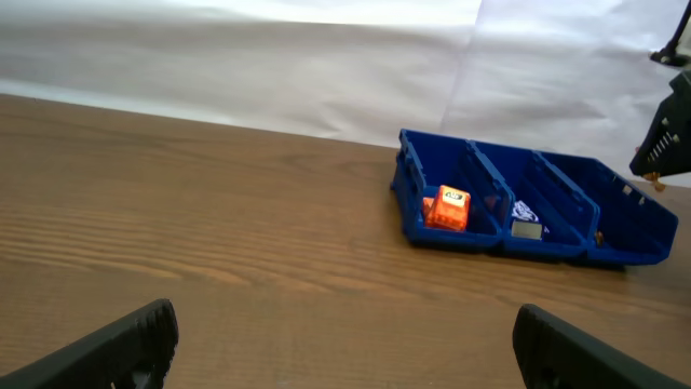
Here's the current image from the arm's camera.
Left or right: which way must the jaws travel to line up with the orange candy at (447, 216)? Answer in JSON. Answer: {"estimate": "right"}
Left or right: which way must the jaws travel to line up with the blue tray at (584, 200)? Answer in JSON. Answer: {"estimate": "right"}
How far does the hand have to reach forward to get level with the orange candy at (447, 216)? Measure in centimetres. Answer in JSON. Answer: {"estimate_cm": 27.1}
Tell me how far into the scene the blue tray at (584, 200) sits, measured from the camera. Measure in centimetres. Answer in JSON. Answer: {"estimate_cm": 38.8}
